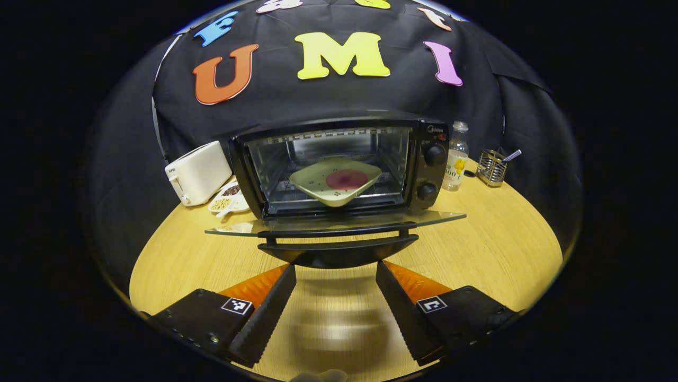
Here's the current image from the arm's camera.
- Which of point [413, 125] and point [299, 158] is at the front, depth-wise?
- point [413, 125]
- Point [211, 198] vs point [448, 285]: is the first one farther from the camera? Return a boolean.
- true
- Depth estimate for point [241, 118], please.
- 19.5 in
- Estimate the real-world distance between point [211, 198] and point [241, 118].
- 13.6 in
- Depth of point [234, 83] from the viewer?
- 16.2 in
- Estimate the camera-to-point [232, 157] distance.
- 8.6 in
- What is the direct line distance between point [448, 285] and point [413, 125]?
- 10.0 in
